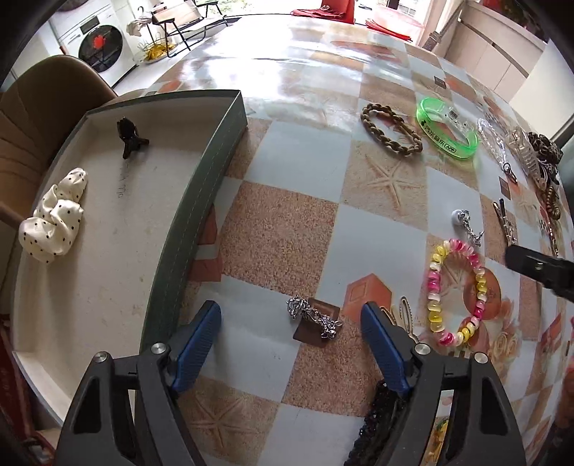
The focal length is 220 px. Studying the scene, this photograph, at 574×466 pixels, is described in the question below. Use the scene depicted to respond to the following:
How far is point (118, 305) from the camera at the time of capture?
0.114 metres

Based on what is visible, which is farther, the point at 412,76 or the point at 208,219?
the point at 412,76

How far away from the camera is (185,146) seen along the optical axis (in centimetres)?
15.0

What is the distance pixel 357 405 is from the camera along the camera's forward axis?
0.336ft

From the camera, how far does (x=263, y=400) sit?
0.105 meters

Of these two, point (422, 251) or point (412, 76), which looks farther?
point (412, 76)

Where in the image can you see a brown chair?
(53, 82)

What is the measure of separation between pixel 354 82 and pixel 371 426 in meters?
0.298

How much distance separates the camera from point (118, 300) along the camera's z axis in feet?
0.377

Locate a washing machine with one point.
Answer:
(96,47)

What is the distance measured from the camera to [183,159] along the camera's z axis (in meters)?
0.147

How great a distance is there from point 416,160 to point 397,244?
82 mm

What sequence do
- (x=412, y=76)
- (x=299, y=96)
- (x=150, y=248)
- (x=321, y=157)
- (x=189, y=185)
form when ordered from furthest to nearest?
(x=412, y=76)
(x=299, y=96)
(x=321, y=157)
(x=150, y=248)
(x=189, y=185)

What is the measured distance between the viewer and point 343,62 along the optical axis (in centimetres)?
19.8

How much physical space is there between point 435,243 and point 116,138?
30.5 cm

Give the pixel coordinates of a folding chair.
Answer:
(179, 18)

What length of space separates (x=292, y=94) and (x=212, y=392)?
0.246 meters

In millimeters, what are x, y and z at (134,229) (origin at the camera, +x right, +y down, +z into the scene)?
(-111, -11, 130)

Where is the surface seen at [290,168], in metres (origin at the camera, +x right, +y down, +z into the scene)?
(0.000, -0.054, 0.148)

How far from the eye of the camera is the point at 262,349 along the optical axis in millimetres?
114
